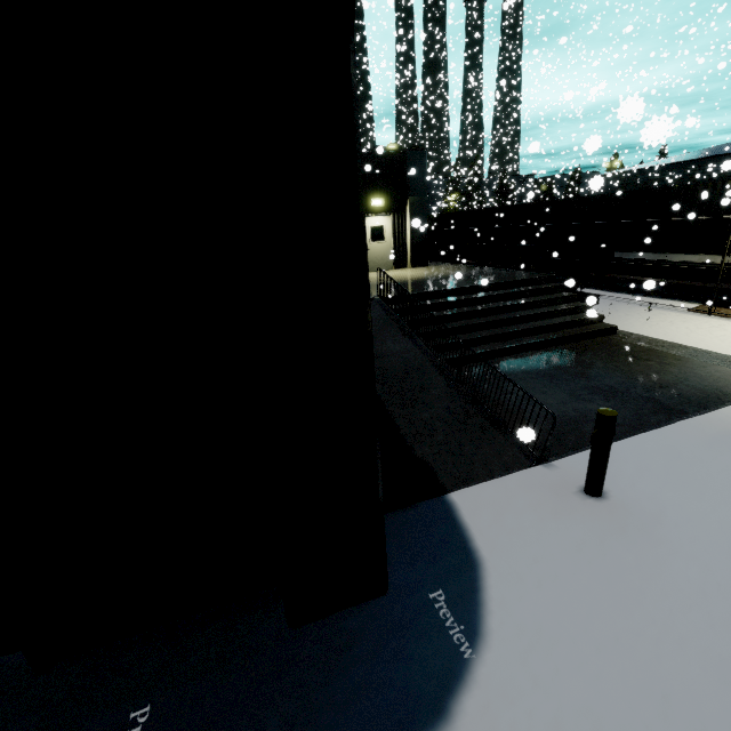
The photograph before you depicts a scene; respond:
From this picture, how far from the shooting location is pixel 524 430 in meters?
3.11

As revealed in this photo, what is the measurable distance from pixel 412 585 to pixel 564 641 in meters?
1.34

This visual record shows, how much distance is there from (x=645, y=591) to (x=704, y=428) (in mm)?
3873

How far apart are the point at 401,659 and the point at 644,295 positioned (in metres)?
17.3

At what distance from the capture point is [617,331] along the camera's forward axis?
1112 centimetres

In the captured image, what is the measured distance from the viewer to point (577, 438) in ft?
19.6

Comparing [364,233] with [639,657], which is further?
[639,657]

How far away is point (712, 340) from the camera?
1005 centimetres

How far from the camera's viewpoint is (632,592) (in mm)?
3426

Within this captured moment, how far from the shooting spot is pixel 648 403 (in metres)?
6.86

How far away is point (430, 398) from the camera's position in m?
6.74

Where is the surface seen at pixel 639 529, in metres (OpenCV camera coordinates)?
(3.07, 1.84, 4.10)

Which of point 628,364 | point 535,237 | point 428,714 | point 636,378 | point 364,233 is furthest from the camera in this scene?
point 535,237

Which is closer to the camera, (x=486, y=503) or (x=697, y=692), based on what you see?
(x=697, y=692)

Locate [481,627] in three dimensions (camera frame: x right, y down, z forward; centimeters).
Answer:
(102, 231, 322)

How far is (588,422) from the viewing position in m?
6.40

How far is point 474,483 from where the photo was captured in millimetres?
5098

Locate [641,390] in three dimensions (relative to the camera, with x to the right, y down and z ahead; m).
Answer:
(5.58, 0.50, 7.40)

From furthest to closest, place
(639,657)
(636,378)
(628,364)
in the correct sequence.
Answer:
(628,364) → (636,378) → (639,657)

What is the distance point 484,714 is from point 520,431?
2.08m

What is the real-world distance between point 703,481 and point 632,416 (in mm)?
1869

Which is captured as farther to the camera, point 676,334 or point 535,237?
point 535,237

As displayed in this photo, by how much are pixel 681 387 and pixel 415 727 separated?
7.96m
